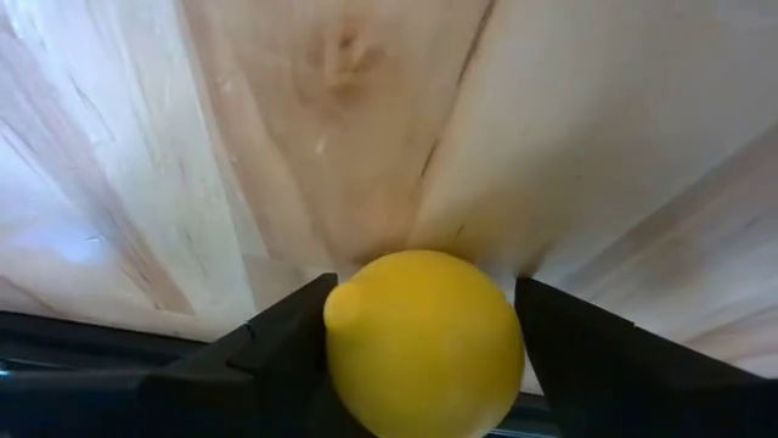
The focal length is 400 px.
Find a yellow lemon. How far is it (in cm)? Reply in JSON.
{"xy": [423, 343], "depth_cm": 7.7}
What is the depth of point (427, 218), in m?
0.081
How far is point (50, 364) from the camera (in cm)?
19.2
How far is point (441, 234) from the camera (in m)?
0.087
